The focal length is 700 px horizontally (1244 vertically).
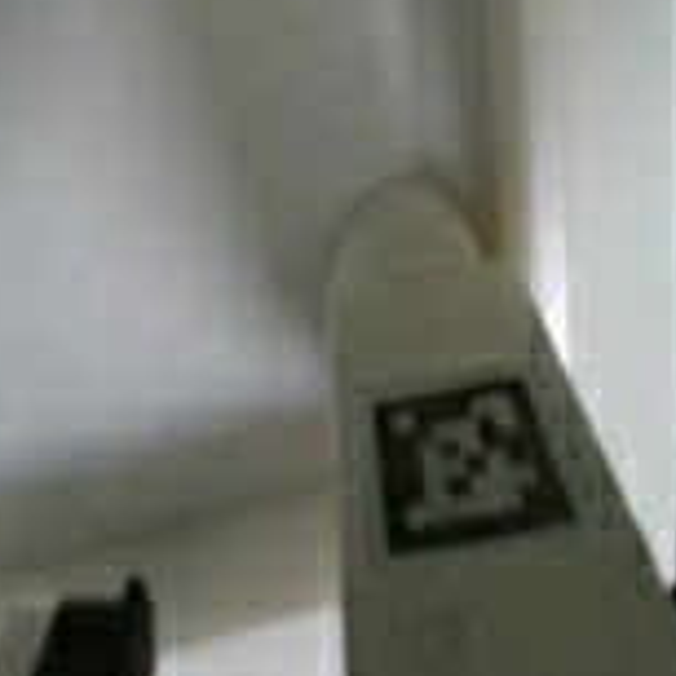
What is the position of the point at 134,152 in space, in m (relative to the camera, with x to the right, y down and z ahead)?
(-0.039, -0.020, 0.133)

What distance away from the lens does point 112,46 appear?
129 millimetres

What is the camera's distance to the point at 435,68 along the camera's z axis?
13.4 cm

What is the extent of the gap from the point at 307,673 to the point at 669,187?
7.9 cm

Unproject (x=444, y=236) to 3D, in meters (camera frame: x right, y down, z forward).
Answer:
(0.019, -0.010, 0.125)

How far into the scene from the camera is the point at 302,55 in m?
0.132

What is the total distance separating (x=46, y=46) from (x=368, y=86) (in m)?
0.060

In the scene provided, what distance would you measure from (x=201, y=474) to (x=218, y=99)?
0.044 meters

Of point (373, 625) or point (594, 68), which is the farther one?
point (594, 68)

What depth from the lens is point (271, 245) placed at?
139mm

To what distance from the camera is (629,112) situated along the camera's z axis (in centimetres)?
11.1

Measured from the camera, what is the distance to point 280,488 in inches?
5.82

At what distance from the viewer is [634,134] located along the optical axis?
11.2 centimetres

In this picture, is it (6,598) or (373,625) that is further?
(6,598)

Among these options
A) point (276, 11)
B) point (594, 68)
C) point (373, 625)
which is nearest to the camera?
point (373, 625)

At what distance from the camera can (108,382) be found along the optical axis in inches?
5.59

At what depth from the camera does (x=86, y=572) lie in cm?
14.4

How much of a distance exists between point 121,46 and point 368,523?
0.251 feet

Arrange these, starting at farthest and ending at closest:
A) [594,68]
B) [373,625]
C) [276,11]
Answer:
[276,11], [594,68], [373,625]

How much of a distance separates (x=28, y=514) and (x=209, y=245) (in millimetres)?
49

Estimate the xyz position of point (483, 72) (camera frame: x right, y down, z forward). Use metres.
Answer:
(0.028, -0.029, 0.134)

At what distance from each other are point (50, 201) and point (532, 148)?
0.089 meters

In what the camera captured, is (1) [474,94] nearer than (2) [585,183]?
No
